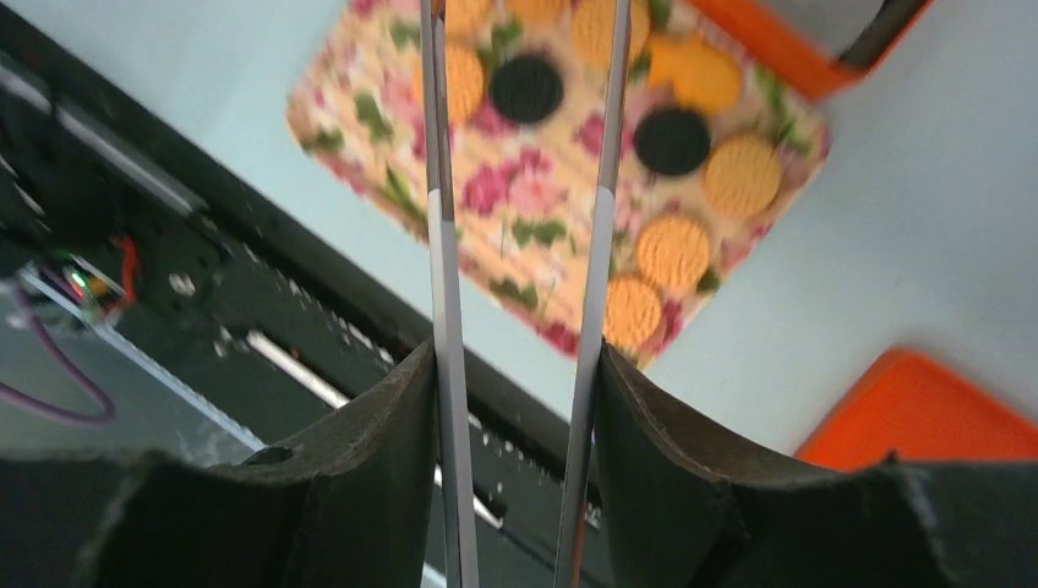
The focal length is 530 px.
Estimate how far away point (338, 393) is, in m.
0.390
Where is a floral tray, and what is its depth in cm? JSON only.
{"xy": [524, 168], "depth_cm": 34.5}
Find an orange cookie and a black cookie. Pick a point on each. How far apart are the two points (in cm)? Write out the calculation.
Orange cookie: pixel (632, 297), depth ~ 34.3 cm
Black cookie: pixel (672, 134), depth ~ 32.3 cm
Offset across the image ~ 10.2 cm
Depth offset = 34.3 - 32.3 = 2.0 cm
Total distance = sqrt(offset across the image**2 + depth offset**2) = sqrt(10.2**2 + 2.0**2) = 10.4 cm
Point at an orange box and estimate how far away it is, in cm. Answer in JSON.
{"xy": [815, 74], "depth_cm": 28.3}
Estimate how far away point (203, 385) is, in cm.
39.4
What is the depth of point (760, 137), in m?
0.329
